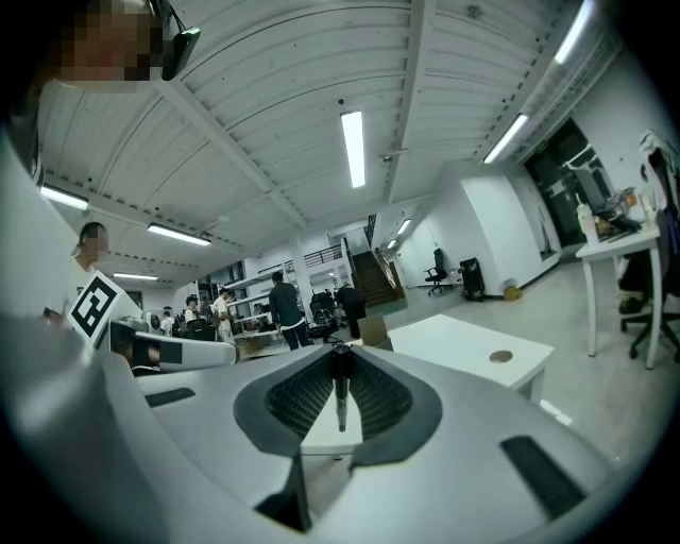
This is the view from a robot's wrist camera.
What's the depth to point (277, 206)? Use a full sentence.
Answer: The distance between the lens and point (277, 206) is 289.1 cm.
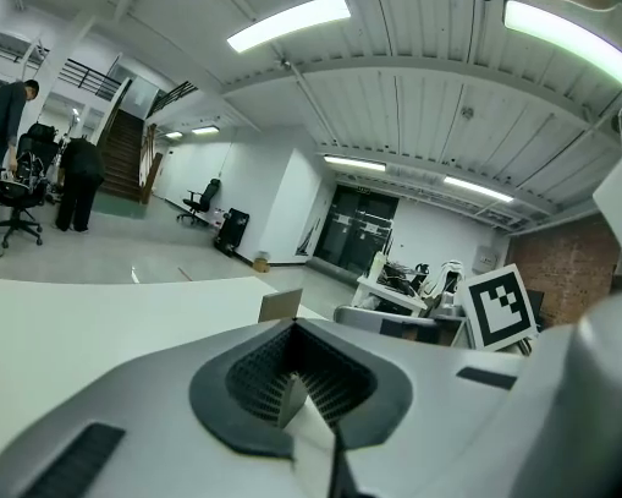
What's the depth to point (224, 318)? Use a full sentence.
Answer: The distance between the lens and point (224, 318) is 37.3 cm.
